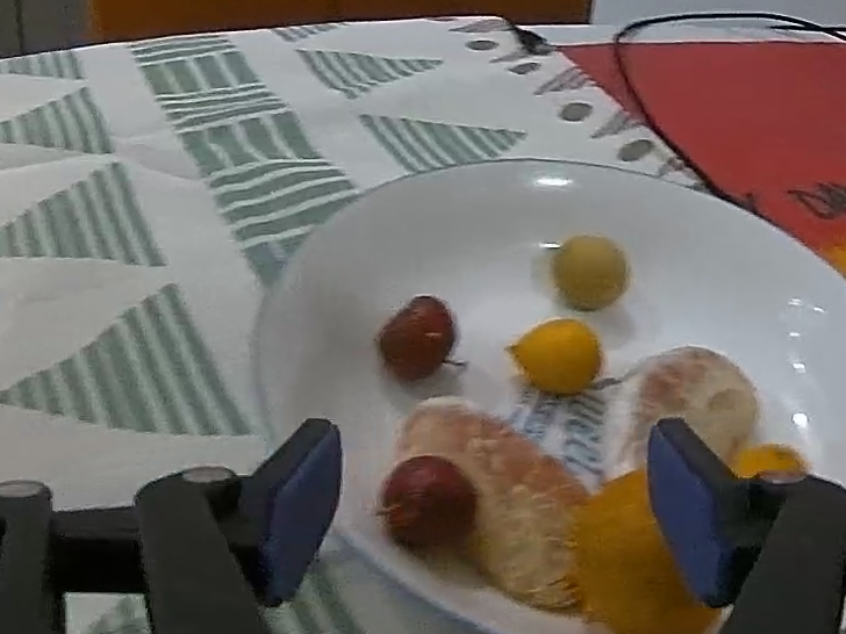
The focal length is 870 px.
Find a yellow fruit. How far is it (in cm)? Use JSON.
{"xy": [563, 355], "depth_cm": 27.2}
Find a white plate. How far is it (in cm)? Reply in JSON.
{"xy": [717, 276], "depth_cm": 31.9}
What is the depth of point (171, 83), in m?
0.417
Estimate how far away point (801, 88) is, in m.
0.570
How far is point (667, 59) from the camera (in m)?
0.565
